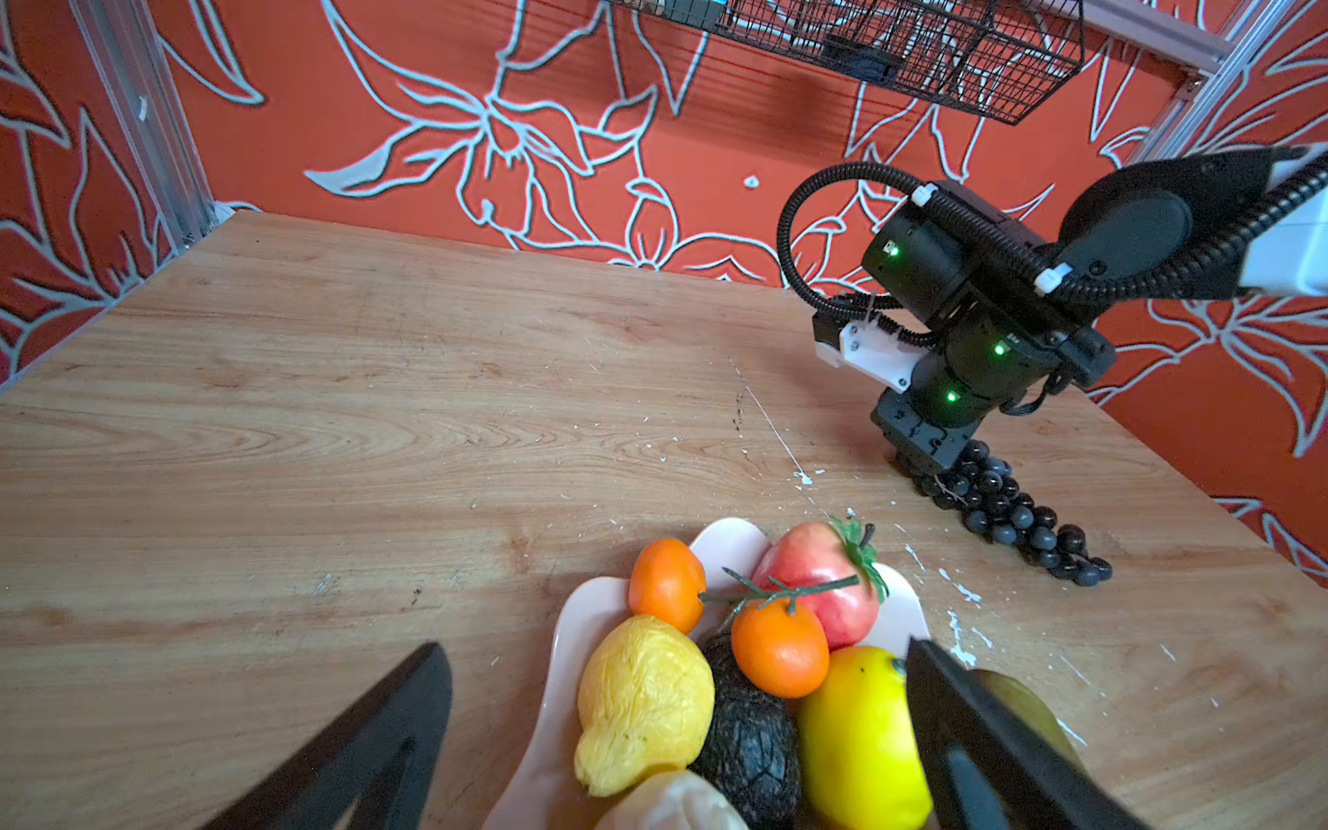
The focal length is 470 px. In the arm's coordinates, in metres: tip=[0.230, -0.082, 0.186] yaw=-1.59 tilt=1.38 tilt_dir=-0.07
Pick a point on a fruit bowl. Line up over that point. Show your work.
Fruit bowl: at (546, 799)
Going straight down, the gripper lands: below the image
Error right in the image ≈ -0.017 m
Error up in the image ≈ 0.010 m
Image right, in the arm's axes = (cos(yaw), sin(yaw)) = (cos(-1.59), sin(-1.59)) = (-0.019, -1.000)
Image up, in the arm's axes = (-sin(yaw), cos(yaw)) = (1.000, -0.019)
Move = error right · image right + error up · image up = -0.017 · (-0.019, -1.000) + 0.010 · (1.000, -0.019) = (0.010, 0.017) m
New position = tip + move = (0.230, -0.082) + (0.010, 0.017) = (0.240, -0.065) m
Distance to move = √(0.010² + 0.017²) = 0.01972 m
Lined up to begin with (within 0.02 m)? 0.01972 < 0.02, so yes
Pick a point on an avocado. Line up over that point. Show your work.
Avocado: at (744, 762)
Going straight down, the gripper lands: below the image
Error right in the image ≈ 0.060 m
Error up in the image ≈ 0.022 m
Image right, in the arm's axes = (cos(yaw), sin(yaw)) = (cos(-1.59), sin(-1.59)) = (-0.019, -1.000)
Image up, in the arm's axes = (-sin(yaw), cos(yaw)) = (1.000, -0.019)
Move = error right · image right + error up · image up = 0.060 · (-0.019, -1.000) + 0.022 · (1.000, -0.019) = (0.021, -0.060) m
New position = tip + move = (0.230, -0.082) + (0.021, -0.060) = (0.251, -0.142) m
Distance to move = √(0.021² + (-0.060)²) = 0.064 m
Lined up to begin with (within 0.02 m)? 0.064 ≥ 0.02, so no
